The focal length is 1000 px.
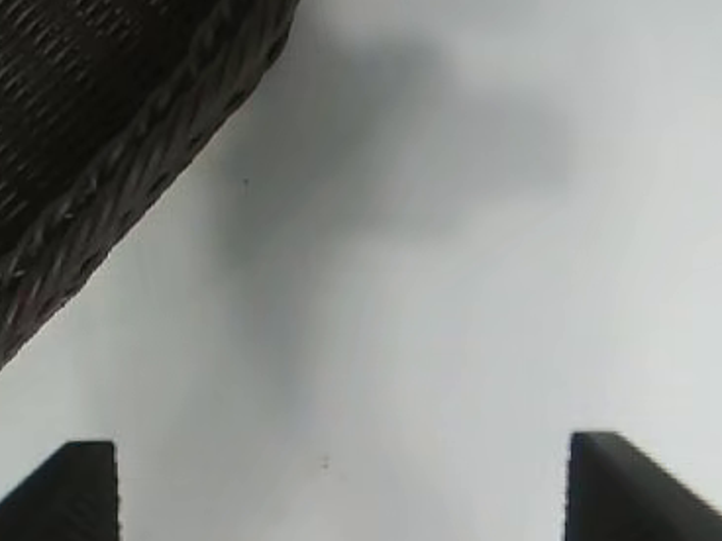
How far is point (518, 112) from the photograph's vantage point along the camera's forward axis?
30.8 centimetres

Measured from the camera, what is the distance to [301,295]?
1.069 ft

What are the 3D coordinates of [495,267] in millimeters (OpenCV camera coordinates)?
(41, -1, 309)

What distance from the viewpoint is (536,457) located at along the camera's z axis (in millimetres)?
306

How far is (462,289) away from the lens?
12.28 inches

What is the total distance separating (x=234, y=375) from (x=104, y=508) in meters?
0.217

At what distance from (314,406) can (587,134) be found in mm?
120

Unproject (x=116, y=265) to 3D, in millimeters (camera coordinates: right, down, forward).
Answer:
(-84, -2, 344)

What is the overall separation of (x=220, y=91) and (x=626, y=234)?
13.0 centimetres

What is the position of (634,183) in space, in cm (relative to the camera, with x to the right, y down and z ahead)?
(8.0, -2.6, 29.9)

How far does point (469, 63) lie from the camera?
0.313 meters

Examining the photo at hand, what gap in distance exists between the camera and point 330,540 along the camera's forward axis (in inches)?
12.68

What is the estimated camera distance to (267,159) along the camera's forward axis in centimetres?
33.0

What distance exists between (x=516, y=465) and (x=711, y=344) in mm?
67

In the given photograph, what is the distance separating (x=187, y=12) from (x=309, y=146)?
0.188 feet

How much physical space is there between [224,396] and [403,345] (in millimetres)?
63

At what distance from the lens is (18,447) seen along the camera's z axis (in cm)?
35.4

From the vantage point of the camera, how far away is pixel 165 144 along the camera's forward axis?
247mm
